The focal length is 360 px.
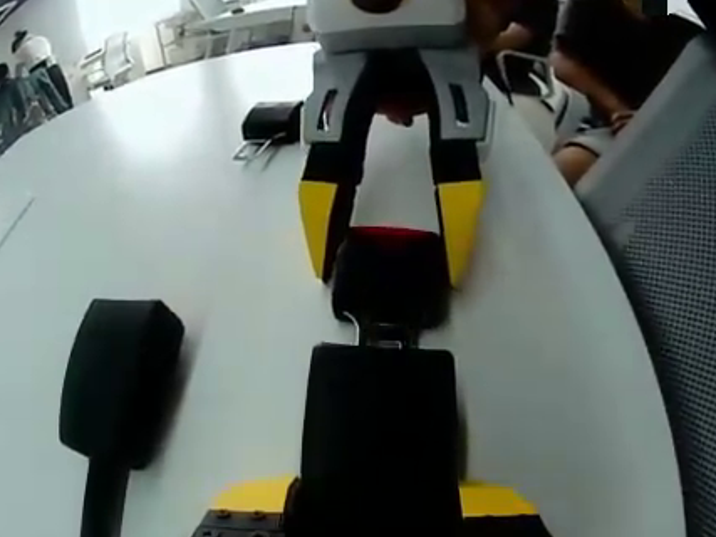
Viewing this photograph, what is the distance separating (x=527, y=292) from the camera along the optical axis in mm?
172

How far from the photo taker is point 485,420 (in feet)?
0.422

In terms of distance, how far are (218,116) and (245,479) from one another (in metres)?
0.355

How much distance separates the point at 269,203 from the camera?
226 mm

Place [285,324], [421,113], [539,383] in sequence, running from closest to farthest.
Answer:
[539,383] < [285,324] < [421,113]

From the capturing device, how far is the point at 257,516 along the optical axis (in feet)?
0.229

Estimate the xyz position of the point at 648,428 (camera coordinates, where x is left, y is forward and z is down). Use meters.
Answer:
(-0.141, 0.115, 0.072)

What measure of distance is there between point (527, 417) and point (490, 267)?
84mm

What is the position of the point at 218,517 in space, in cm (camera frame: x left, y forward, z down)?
(3.6, 6.7, 6.0)

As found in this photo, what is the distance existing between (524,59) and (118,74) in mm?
4502

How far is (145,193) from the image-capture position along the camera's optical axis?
0.253 meters

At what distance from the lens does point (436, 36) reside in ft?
0.487

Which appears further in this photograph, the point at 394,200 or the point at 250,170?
the point at 250,170

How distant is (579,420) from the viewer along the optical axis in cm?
12.4

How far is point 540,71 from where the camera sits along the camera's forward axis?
4.675 feet

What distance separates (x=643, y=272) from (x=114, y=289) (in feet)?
1.116

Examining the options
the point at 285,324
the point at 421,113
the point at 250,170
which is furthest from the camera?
the point at 250,170

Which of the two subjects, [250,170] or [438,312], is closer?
[438,312]

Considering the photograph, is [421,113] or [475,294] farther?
[421,113]

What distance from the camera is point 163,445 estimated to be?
12.3cm

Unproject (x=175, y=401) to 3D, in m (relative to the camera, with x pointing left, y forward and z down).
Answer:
(0.084, 0.137, 0.058)

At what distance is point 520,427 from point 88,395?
0.605 ft

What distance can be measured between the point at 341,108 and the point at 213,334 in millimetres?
131
